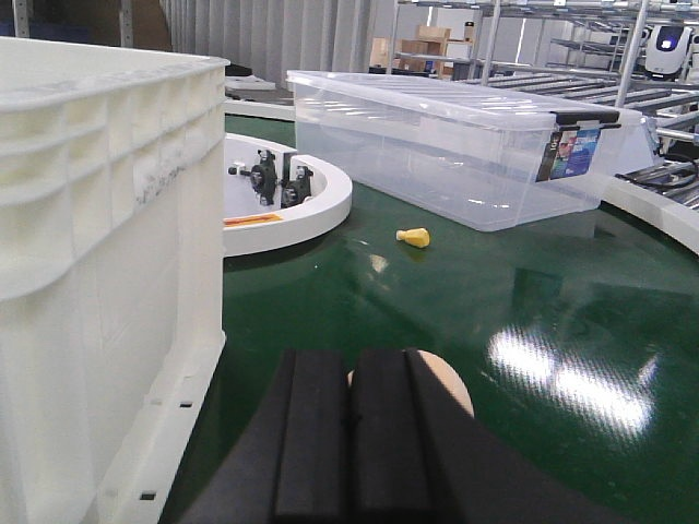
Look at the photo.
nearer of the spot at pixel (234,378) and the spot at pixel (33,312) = The spot at pixel (33,312).
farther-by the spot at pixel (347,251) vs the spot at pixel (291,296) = 13.0 cm.
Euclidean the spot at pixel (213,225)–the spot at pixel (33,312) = 22.1 cm.
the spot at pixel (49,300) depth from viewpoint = 18.0 cm.
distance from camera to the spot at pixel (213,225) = 39.2 cm.
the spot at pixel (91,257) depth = 20.7 cm.
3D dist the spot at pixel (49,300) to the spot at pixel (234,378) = 24.0 cm.
